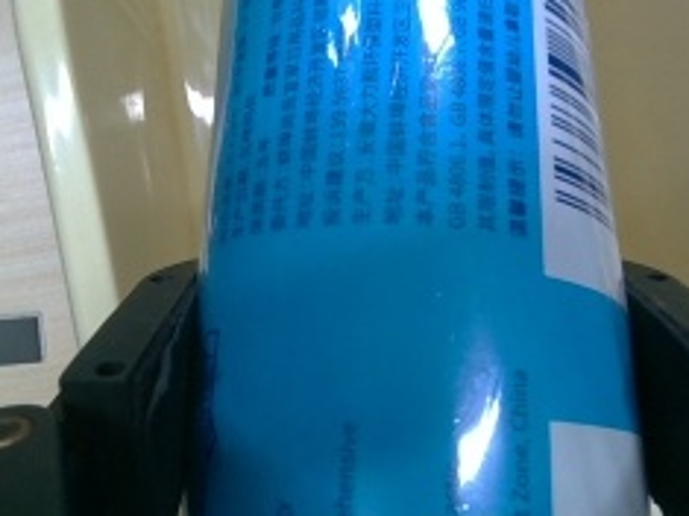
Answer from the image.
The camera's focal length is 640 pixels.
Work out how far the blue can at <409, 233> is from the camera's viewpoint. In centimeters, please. 7.0
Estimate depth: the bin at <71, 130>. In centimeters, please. 13.6
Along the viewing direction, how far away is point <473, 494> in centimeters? 6.3
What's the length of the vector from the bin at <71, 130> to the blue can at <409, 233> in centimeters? 9.7
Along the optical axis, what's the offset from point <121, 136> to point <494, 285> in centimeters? -10.2
